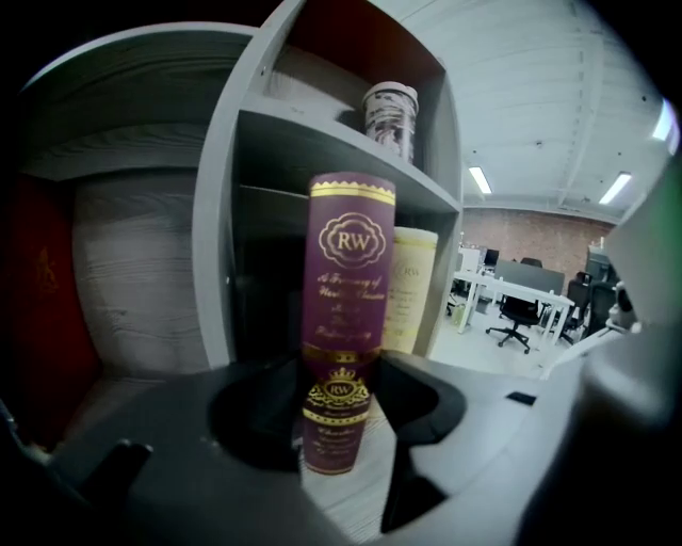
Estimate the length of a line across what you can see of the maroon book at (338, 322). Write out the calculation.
True size ≈ 4.3 cm
Edge pixels: (303, 320), (381, 325)
Size in the image = √((381 − 303)² + (325 − 320)²) = 78 px
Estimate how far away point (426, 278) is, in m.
0.13
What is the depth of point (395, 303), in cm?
12.9
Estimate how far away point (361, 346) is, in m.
0.08
